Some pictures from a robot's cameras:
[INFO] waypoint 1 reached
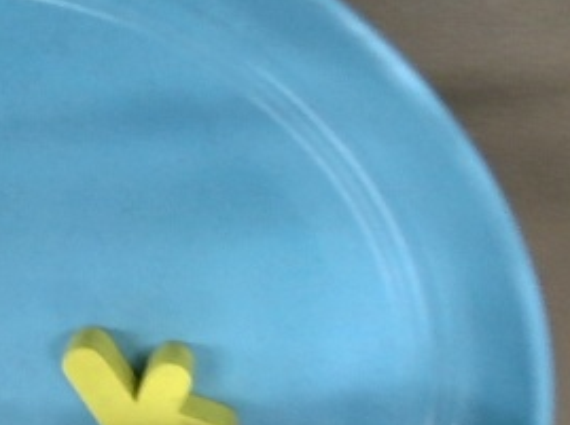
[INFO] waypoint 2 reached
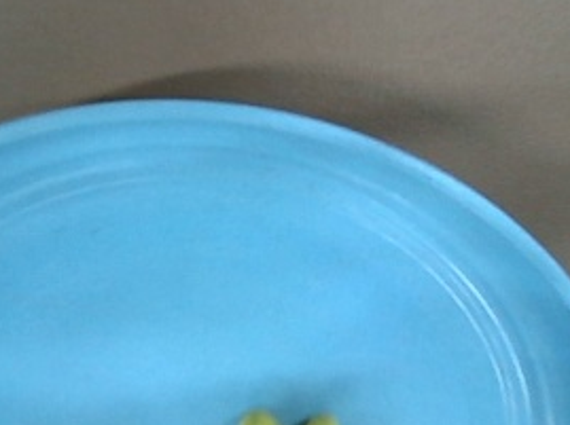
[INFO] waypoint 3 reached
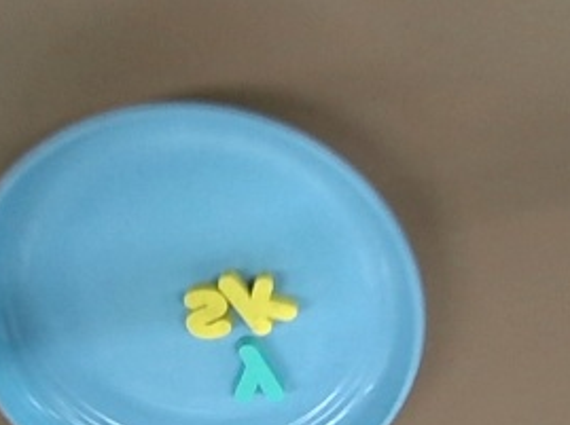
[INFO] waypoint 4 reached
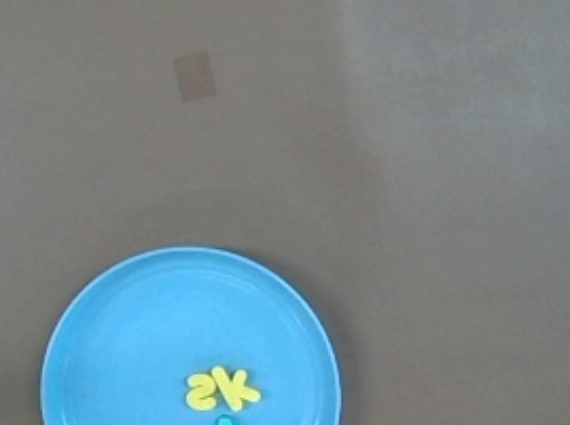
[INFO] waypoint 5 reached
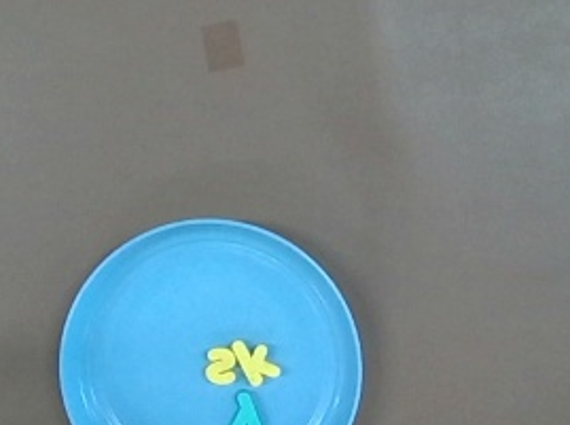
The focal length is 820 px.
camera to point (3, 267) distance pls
548mm.

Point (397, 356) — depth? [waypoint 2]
183mm.

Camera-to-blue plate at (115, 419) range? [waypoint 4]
545mm.

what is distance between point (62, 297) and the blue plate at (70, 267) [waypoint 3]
16mm.

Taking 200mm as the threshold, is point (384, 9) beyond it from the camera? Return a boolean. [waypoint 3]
True

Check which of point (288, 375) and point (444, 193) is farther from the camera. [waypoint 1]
Point (288, 375).

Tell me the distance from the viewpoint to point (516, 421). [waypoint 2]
189mm.

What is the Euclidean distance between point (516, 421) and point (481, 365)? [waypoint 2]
18mm.

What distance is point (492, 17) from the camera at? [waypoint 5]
544mm.

